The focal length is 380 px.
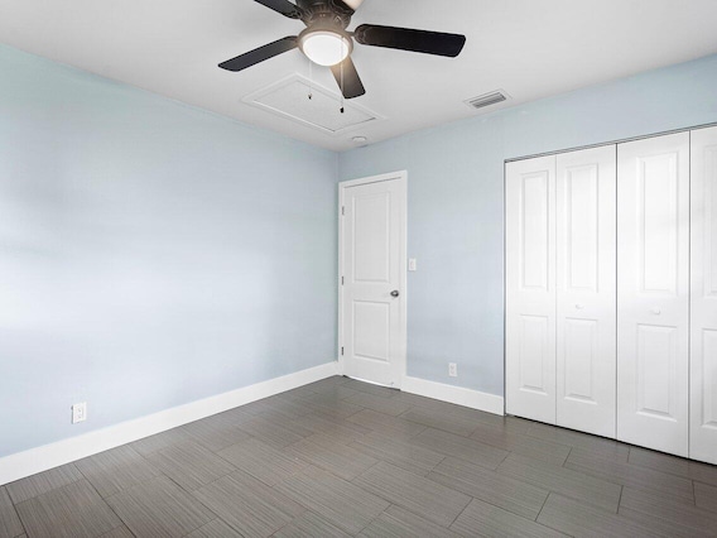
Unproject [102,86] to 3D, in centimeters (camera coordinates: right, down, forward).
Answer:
(-177, -126, 271)

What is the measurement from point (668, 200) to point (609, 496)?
1890mm

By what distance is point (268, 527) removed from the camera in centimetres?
190

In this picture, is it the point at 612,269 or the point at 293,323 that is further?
the point at 293,323

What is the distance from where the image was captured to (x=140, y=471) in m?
2.43

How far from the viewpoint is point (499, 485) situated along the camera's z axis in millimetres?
2185

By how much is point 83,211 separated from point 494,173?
3116 mm

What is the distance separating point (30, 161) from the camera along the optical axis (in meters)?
2.43

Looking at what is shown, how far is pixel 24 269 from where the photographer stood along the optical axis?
2.40 meters

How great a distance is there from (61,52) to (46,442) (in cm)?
243

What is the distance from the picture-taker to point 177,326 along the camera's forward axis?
10.2ft

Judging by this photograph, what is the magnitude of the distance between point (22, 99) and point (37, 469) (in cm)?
227

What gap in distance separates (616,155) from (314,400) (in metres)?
3.20

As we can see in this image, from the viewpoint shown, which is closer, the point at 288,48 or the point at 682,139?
the point at 288,48

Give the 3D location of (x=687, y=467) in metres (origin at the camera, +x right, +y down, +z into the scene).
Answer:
(2.05, 1.24, 2.29)

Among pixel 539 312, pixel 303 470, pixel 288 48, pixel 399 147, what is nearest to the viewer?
pixel 288 48

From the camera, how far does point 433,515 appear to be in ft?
6.37

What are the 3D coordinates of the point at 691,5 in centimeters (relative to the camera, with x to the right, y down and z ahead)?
(168, -133, 186)

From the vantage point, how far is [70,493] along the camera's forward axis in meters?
2.23

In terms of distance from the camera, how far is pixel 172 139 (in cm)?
307

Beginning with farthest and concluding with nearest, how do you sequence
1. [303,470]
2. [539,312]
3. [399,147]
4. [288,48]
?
[399,147]
[539,312]
[303,470]
[288,48]

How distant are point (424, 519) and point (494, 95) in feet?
9.42

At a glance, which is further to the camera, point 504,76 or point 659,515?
point 504,76
